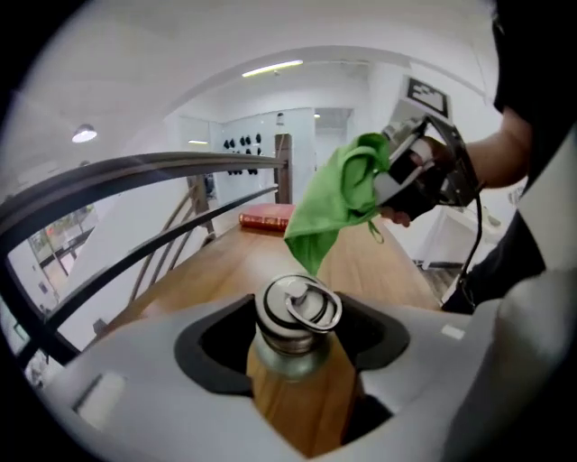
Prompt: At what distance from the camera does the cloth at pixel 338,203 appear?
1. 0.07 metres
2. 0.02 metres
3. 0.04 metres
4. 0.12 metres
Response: 4. 0.12 metres

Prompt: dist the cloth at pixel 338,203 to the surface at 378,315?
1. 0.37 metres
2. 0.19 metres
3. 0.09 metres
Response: 3. 0.09 metres

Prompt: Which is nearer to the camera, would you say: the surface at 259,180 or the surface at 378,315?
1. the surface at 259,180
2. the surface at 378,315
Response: 2. the surface at 378,315

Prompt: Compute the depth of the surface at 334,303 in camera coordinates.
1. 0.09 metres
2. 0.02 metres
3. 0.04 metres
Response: 1. 0.09 metres

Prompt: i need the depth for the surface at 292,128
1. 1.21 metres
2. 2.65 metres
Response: 2. 2.65 metres

